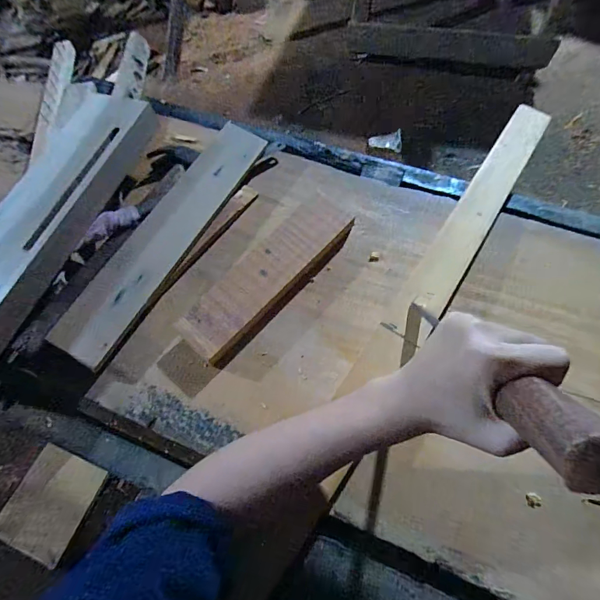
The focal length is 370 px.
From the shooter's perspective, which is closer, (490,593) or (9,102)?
(490,593)

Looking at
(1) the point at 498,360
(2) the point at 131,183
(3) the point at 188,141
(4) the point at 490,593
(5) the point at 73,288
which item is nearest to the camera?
(1) the point at 498,360

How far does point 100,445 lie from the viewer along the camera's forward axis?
0.382 m

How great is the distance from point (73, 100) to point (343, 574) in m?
0.730

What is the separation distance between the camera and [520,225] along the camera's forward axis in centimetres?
47.9

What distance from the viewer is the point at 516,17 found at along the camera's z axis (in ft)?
6.244

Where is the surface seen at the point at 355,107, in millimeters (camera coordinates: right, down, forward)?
(272, -950, 1799)

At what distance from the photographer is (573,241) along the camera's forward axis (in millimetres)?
472

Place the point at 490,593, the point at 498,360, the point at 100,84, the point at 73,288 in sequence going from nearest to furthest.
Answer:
the point at 498,360
the point at 490,593
the point at 73,288
the point at 100,84

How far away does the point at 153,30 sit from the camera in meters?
1.801

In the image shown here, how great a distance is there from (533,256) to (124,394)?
1.680 feet

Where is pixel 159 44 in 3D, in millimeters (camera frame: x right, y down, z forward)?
(-671, -1218, 1704)

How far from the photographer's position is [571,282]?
0.453 metres

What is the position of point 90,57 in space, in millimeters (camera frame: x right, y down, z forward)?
(-1015, -1176, 1725)

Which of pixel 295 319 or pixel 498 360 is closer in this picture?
pixel 498 360

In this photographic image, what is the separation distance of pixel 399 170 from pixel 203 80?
1.550m

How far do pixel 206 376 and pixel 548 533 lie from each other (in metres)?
0.355

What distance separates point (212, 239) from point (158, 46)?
178.4 centimetres

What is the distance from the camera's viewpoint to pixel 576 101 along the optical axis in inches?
65.96

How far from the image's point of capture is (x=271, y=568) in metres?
0.318

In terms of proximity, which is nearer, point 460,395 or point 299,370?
point 460,395

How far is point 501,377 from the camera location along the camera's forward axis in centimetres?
21.3

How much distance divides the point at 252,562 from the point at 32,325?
0.340 metres
